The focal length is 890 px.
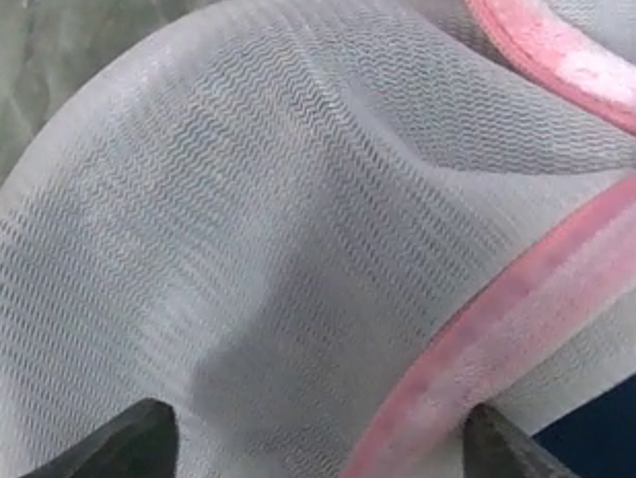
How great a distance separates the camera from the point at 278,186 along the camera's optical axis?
14.2 cm

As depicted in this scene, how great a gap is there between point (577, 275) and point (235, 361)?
5.7cm

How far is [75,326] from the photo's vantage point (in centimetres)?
14.7

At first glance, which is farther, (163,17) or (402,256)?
(163,17)

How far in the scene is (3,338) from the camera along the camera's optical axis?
0.480 feet

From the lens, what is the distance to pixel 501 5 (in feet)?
0.472

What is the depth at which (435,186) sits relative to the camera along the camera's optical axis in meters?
0.137

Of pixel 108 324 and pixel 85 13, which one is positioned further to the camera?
pixel 85 13

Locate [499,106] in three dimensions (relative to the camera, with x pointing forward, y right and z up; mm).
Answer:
(142, 29, 21)

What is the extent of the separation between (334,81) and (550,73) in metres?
0.035

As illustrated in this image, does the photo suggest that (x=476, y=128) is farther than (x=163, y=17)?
No

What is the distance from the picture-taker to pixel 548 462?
0.110m

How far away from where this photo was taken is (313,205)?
14.2 centimetres

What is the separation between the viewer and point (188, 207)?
5.71 inches

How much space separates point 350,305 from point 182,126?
0.039 metres

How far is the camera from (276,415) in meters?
0.149

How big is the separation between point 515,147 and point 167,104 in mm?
55

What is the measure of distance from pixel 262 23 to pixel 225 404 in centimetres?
6.3

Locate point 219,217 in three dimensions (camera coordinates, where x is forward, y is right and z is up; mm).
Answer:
(145, -16, 3)

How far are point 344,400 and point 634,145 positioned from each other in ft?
0.205

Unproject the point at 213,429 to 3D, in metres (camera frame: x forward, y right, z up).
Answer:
(0.151, -0.018, -0.033)
